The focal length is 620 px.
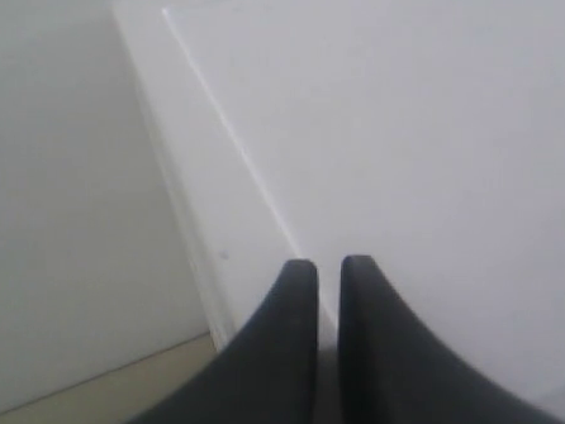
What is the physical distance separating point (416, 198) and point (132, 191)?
18.4 cm

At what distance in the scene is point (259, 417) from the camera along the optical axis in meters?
0.07

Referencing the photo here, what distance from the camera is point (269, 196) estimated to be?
0.561 feet

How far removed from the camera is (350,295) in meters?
0.10

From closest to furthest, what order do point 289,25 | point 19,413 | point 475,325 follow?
point 475,325 < point 289,25 < point 19,413

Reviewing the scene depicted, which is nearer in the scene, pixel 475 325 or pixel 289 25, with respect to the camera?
pixel 475 325

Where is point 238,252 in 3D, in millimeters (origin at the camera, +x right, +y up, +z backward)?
(-10, -10, -153)

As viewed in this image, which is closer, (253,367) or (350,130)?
(253,367)

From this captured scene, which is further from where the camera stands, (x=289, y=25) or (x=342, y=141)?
(x=289, y=25)

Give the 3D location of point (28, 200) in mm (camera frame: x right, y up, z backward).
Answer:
(-117, 6, -300)

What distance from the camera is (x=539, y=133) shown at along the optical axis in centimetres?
18.7

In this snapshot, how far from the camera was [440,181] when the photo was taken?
17.5 centimetres

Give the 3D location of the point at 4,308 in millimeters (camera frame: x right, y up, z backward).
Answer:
(-134, -46, -321)

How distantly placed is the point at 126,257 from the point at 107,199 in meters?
0.04

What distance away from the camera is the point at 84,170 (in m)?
0.30

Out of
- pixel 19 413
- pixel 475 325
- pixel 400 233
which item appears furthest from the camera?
pixel 19 413

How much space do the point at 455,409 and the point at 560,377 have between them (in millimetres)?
72

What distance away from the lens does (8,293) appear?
31.9 centimetres

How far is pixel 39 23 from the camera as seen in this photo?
260 mm

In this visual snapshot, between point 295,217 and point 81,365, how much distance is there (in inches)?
9.12

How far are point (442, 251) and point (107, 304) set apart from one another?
0.749ft

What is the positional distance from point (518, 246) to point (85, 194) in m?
0.22

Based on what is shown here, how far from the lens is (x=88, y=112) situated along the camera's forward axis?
0.29 metres
